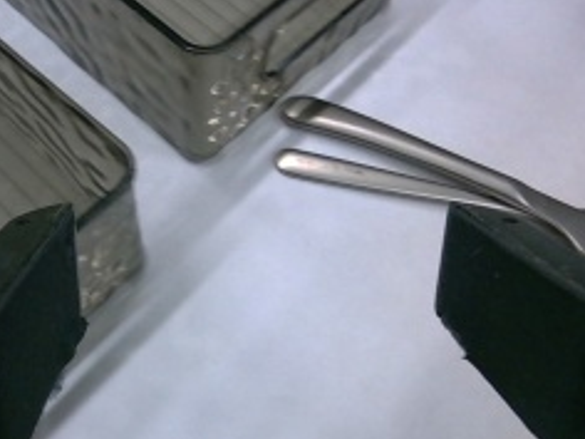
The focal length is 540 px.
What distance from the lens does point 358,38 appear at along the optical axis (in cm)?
28.3

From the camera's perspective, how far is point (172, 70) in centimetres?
18.5

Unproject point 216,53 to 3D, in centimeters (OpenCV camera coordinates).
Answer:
(-2.5, -5.4, 17.0)

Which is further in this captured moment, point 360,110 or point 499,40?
point 499,40

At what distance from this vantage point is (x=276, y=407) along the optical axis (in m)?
0.205

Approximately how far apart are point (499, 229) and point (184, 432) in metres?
0.147

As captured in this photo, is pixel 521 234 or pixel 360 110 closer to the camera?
pixel 521 234

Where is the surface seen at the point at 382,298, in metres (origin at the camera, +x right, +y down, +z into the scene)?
(0.036, 0.032, 0.229)

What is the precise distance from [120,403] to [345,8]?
19.1cm

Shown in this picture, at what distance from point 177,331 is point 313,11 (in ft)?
0.449

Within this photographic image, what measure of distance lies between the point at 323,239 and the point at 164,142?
83 mm

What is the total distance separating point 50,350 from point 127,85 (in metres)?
0.164

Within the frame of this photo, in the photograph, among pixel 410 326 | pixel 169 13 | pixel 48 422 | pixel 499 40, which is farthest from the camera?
pixel 499 40

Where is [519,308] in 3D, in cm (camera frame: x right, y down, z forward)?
(3.4, 1.3, 8.7)

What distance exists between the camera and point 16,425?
69 mm

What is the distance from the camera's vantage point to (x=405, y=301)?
230 mm

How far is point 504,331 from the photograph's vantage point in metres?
0.091

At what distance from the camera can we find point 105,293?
0.648 feet

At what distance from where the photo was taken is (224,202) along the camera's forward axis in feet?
0.767

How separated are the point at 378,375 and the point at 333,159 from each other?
0.094 meters

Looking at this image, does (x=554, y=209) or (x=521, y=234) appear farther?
(x=554, y=209)

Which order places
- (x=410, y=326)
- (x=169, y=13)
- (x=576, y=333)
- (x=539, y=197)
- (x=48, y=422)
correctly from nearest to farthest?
1. (x=576, y=333)
2. (x=48, y=422)
3. (x=410, y=326)
4. (x=539, y=197)
5. (x=169, y=13)

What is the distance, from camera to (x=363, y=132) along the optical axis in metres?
0.251
